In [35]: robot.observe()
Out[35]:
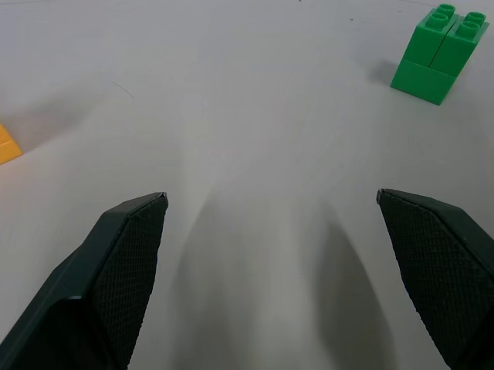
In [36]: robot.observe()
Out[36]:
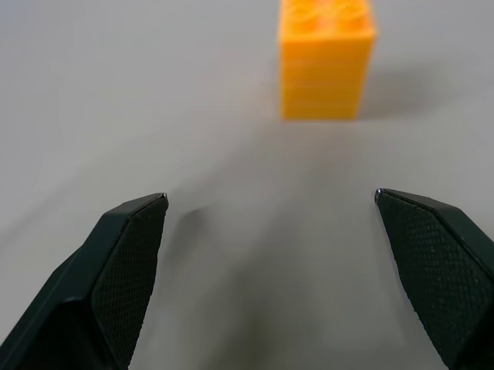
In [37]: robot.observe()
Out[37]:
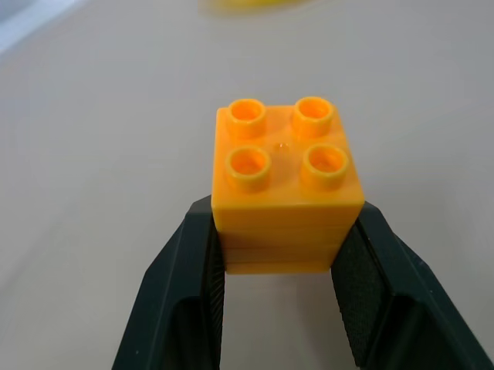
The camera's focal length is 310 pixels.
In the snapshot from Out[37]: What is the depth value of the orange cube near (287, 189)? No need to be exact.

0.07 m

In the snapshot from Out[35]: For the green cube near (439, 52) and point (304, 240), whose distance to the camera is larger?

the green cube near (439, 52)

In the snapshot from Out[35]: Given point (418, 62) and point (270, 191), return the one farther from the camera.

point (418, 62)

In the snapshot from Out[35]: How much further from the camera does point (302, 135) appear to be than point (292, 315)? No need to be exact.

0.06 m

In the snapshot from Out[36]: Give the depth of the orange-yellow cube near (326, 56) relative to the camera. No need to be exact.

0.10 m

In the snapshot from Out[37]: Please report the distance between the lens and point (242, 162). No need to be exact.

0.07 m

